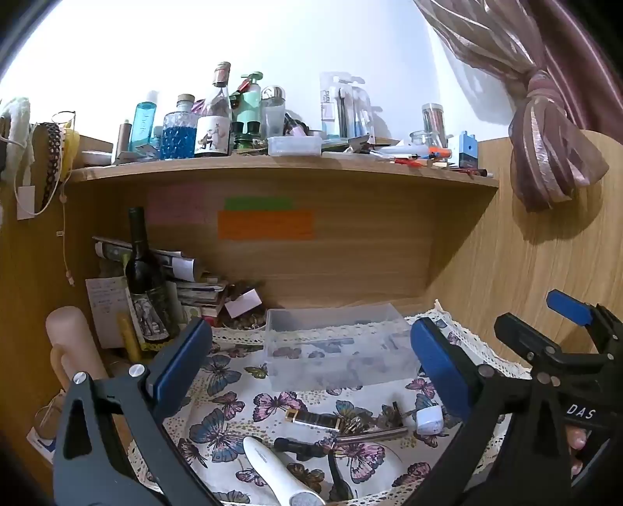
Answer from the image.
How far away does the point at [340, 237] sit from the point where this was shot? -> 0.538 m
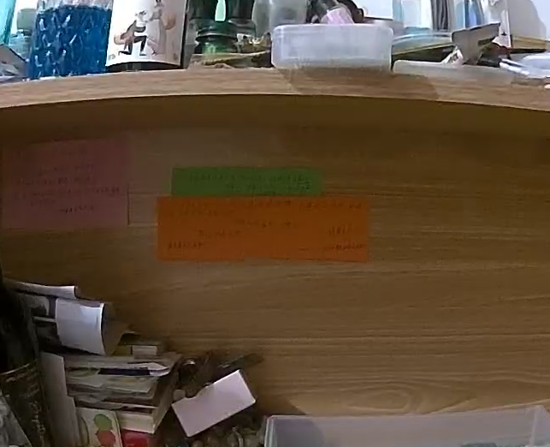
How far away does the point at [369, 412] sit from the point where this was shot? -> 0.527 m
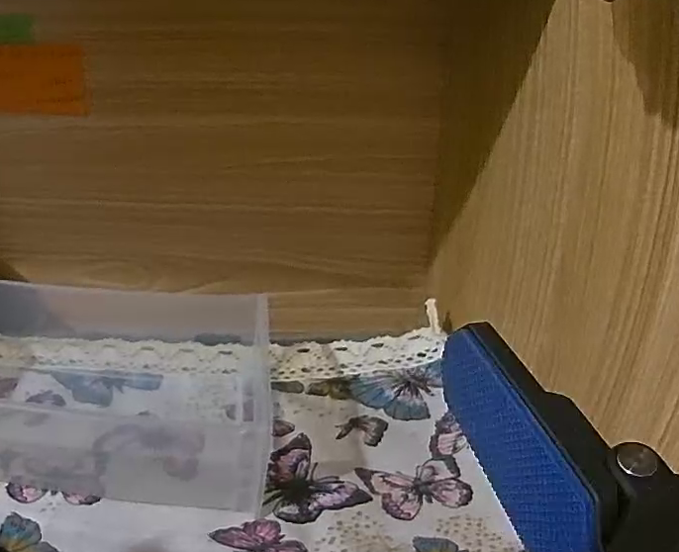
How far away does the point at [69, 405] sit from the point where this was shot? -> 0.426 m
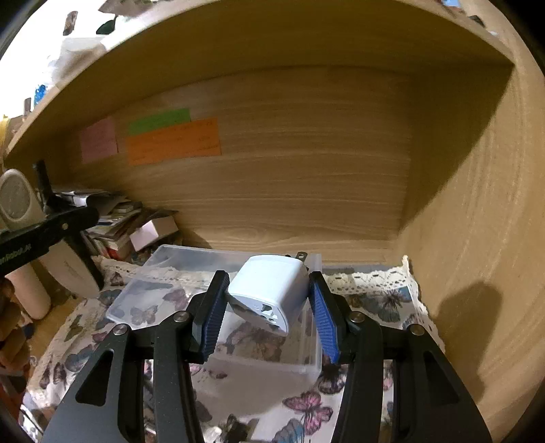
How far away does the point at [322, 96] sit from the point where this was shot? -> 0.258 m
